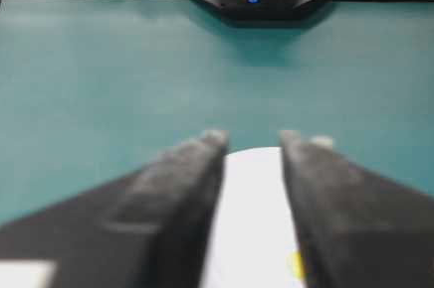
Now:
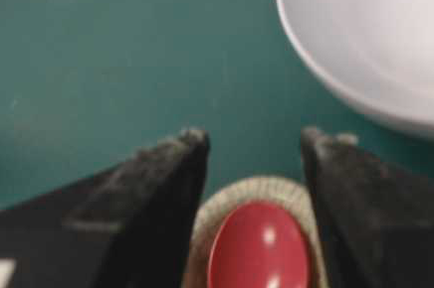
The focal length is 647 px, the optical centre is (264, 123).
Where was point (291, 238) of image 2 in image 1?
out of view
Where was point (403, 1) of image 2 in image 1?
[244, 239]
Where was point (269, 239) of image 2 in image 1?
out of view
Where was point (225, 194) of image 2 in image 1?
out of view
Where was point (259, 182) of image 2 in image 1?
out of view
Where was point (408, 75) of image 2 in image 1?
out of view
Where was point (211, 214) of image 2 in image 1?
out of view
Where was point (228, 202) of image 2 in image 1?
out of view
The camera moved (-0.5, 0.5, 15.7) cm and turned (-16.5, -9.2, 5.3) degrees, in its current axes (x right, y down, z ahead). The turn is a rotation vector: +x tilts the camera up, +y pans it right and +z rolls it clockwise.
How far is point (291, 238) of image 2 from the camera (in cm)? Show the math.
In image 1: out of view, so can't triangulate
Depth ≈ 24.4 cm
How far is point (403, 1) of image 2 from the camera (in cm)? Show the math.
In image 1: (244, 239)
Lens distortion: small
Without the rotation = (244, 239) rotated by (16.5, 9.2, -5.3) degrees = (351, 48)
Parallax in x = 351 − 403 = -52 px
Pixels from centre = 351 − 264 = 87 px
Depth = (focal length × move right − pixels from centre × move ahead) / parallax = (647 × (-0.5) − 87 × 15.7) / (-52) = (-323.5 − 1365.9) / (-52) = -1689.4 / (-52) = 32.5 cm
